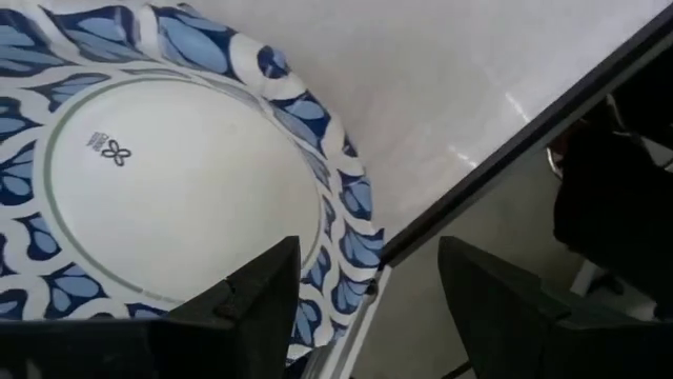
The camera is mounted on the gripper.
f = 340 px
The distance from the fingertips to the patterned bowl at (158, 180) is 10.6cm.
